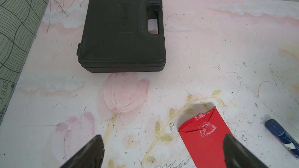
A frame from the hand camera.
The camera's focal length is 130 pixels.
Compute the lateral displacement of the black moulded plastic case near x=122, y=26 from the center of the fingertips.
9.4 centimeters to the left
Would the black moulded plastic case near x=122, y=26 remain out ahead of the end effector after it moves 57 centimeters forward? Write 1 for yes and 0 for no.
0
